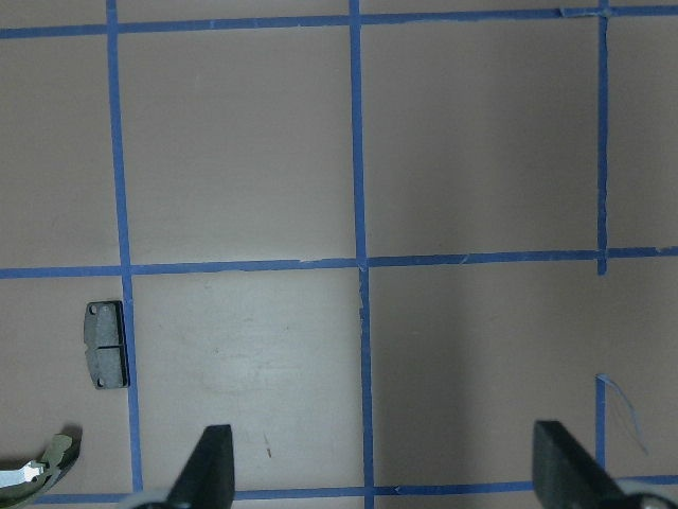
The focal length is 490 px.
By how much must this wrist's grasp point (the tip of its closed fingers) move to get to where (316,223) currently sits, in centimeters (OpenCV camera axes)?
(-3.8, -9.1, 33.5)

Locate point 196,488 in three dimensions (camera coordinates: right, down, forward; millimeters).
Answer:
(-33, 53, 112)

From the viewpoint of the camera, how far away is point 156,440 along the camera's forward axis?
1.676ft

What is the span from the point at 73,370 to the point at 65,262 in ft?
0.367

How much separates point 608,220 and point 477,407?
0.232m

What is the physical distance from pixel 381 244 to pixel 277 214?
110mm

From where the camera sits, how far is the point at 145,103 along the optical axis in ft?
1.600

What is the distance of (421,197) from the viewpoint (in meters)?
0.494

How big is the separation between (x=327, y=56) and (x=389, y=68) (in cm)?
6.2

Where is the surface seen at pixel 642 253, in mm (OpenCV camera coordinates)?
(304, -3, 496)

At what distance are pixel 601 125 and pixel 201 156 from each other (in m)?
0.399

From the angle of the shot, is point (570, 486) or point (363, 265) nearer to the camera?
point (570, 486)

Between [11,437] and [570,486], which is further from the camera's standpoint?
[11,437]

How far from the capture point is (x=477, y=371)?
505 millimetres

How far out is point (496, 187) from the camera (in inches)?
19.41

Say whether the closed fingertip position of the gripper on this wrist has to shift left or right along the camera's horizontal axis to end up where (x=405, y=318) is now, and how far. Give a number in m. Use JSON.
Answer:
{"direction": "right", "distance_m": 0.052}

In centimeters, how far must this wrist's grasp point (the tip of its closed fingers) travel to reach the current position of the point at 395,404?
36.3

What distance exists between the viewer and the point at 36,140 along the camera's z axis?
49.0 centimetres

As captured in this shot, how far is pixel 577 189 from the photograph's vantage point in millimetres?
493

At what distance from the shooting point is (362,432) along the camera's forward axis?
509 mm

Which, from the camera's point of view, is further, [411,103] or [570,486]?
[411,103]

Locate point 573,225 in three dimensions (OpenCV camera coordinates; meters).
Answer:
(0.234, -0.031, 0.495)

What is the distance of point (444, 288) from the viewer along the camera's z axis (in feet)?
1.639

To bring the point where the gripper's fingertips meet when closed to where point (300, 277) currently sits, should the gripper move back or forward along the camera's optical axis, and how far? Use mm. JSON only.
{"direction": "forward", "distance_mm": 339}

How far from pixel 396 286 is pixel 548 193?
17.8 cm
